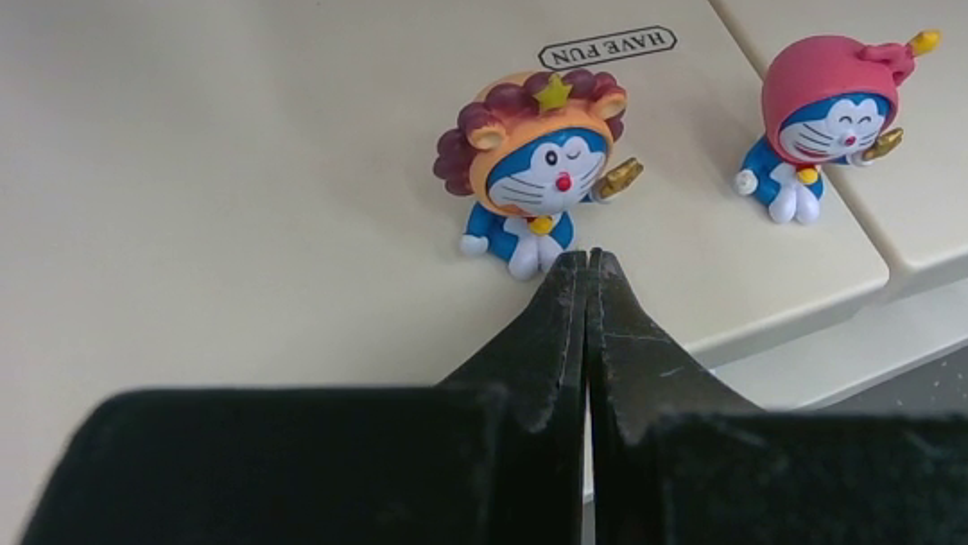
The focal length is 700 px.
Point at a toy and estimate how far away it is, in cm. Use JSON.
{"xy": [830, 99], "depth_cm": 14.6}
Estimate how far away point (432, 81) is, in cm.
18.1
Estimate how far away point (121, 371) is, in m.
0.127
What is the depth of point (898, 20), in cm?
23.4
